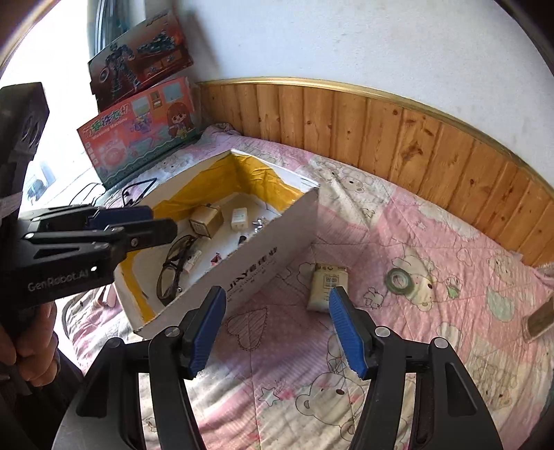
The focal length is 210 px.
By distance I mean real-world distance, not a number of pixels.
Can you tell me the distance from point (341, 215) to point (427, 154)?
27.0 centimetres

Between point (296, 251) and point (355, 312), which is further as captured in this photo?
point (296, 251)

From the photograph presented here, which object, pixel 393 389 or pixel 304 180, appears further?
pixel 304 180

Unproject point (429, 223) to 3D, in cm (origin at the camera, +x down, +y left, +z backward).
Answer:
(-2.7, -34.8, -39.6)

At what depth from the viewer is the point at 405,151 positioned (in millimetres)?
421

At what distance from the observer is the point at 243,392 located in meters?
0.22

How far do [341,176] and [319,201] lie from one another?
12.7cm

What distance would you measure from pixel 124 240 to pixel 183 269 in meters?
0.28

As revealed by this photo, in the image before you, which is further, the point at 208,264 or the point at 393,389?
the point at 208,264

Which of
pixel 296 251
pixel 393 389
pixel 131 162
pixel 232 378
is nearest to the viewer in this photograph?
pixel 393 389

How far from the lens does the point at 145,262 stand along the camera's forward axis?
1.220 feet

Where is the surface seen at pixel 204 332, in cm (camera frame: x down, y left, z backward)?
(4.1, 3.0, -7.9)

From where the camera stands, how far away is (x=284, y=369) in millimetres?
240

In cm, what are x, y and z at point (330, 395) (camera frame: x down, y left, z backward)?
(20.6, -6.8, -20.9)

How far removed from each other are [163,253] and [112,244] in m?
0.33

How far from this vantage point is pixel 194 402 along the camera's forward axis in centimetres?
20.5

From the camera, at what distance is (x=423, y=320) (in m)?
0.26

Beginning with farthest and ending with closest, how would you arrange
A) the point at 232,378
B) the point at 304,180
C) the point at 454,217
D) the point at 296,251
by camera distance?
the point at 454,217 > the point at 296,251 > the point at 304,180 > the point at 232,378

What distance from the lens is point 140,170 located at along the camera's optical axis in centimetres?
64.0

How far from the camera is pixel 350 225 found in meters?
0.40

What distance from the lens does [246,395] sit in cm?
21.5

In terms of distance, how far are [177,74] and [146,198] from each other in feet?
2.47

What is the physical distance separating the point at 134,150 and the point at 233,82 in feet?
1.48
